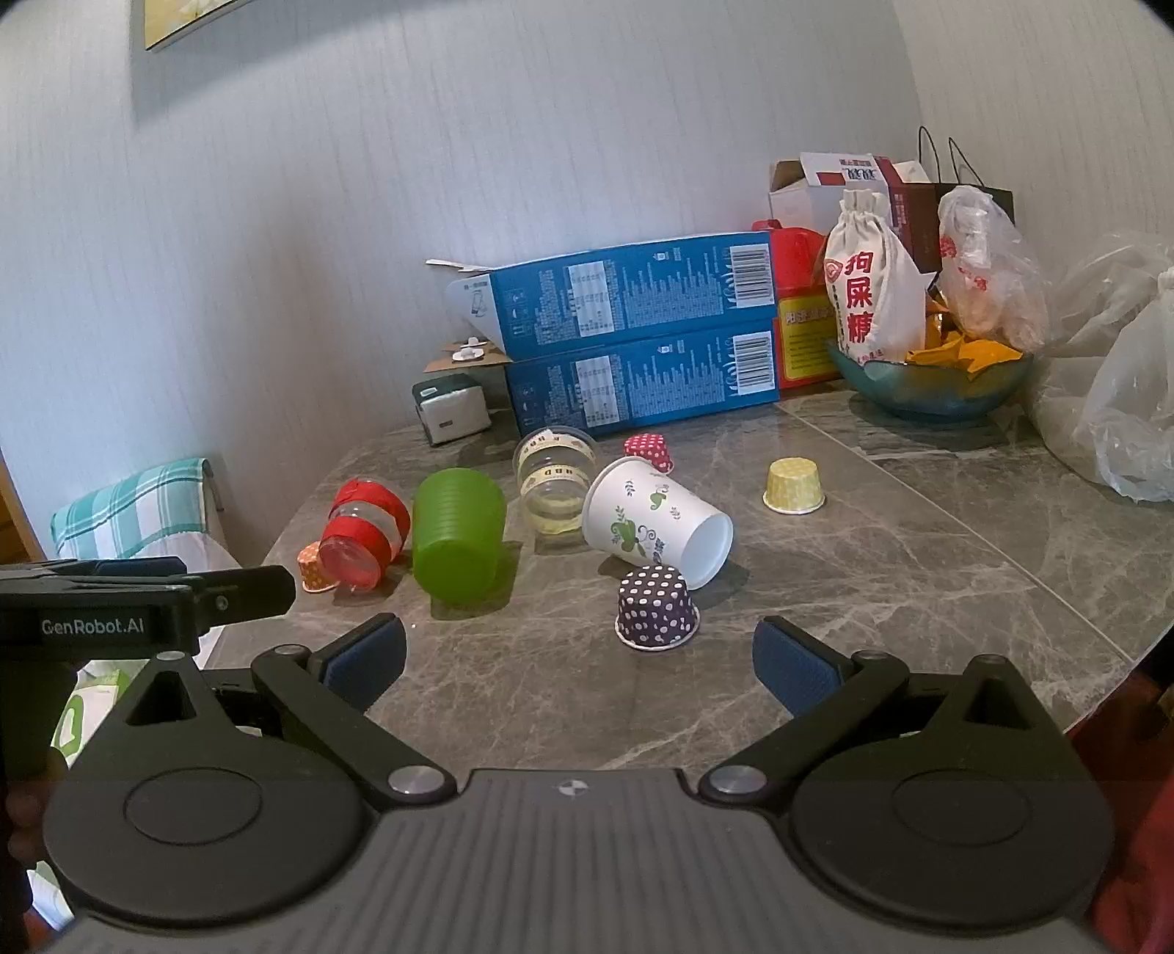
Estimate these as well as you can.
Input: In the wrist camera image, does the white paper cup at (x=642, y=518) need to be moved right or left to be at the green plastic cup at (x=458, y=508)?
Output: left
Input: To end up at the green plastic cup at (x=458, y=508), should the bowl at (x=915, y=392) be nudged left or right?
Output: left
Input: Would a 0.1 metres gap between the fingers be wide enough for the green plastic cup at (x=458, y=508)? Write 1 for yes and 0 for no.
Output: 1
